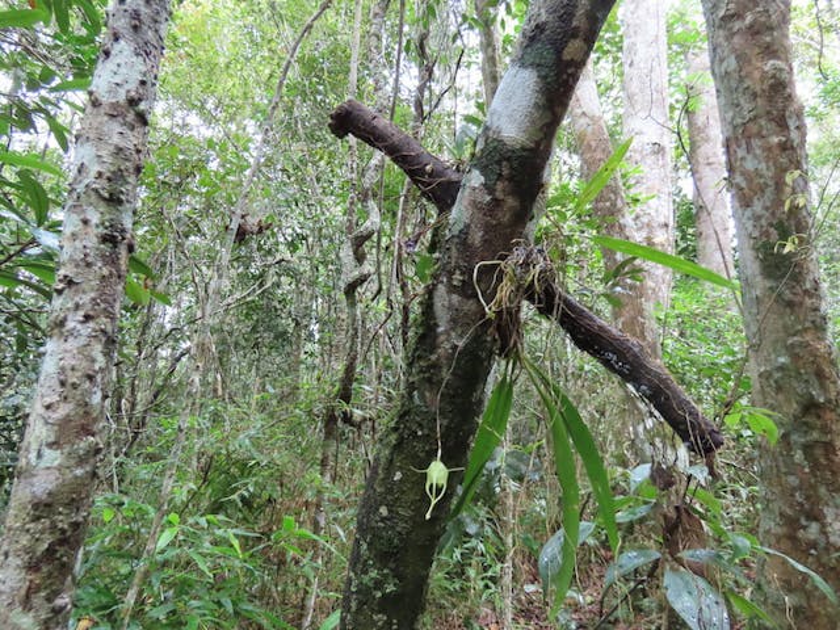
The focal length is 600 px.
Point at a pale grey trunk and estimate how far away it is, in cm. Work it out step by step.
Position in the image: (592, 162)
Edge pixels: (589, 59), (631, 309)
Size in the image = sqrt((631 - 589)**2 + (309 - 59)**2) = 254 px
Physical size ~ 70.5 cm
Depth = focal length * physical size / size in the image = 600 * 70.5 / 254 = 166.5 cm
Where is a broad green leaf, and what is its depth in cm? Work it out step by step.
Position in the image: (566, 487)
Edge pixels: (532, 364), (555, 613)
Size in the image = sqrt((555 - 532)**2 + (613 - 364)**2) = 250 px
Physical size ~ 23.1 cm
Depth = focal length * physical size / size in the image = 600 * 23.1 / 250 = 55.4 cm
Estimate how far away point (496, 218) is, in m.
0.486
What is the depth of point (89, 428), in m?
0.539
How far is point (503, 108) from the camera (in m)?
0.488
